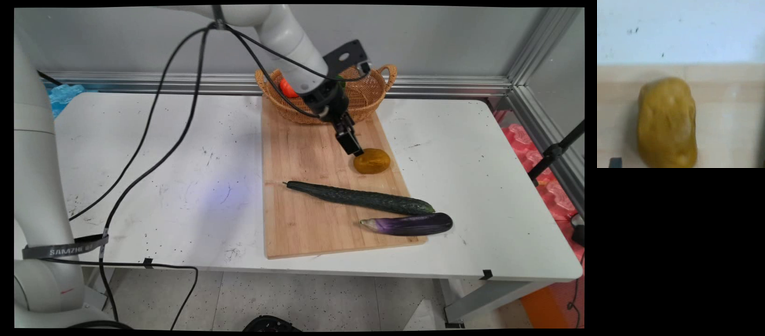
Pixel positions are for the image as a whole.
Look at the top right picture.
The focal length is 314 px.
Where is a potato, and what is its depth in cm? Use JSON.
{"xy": [668, 126], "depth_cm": 27.2}
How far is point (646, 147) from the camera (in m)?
0.275
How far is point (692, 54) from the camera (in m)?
0.363
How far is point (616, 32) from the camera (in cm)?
37.4
